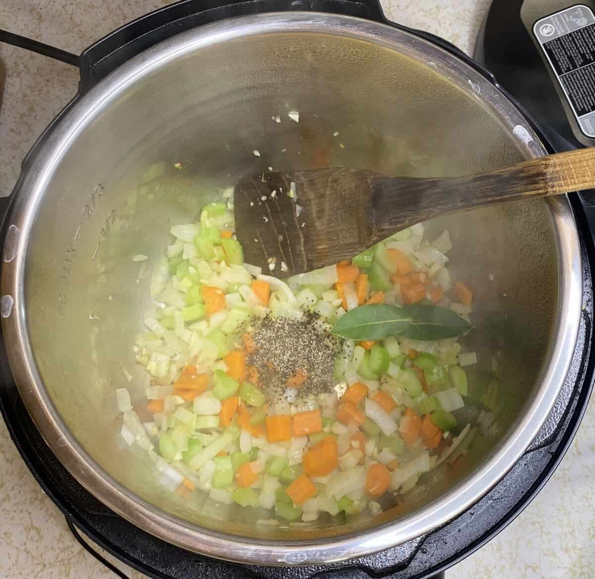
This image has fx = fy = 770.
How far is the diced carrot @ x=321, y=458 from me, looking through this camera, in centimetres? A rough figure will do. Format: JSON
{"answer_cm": 40}
